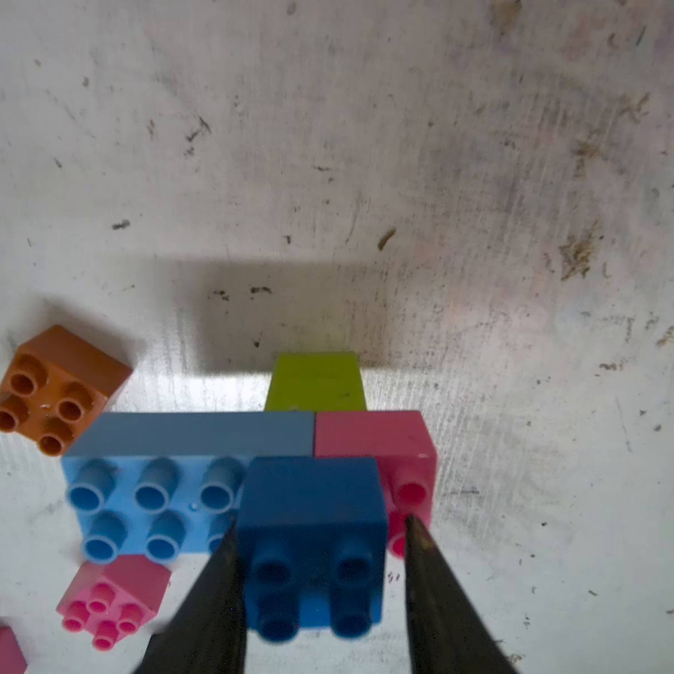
In a Ken Burns effect going from the long light blue brick at (152, 501) to the pink brick at (374, 435), does the view drift left or right? -> right
If the long light blue brick at (152, 501) is towed to the right on screen, is it being pulled toward the dark blue brick at (312, 537)? -> yes
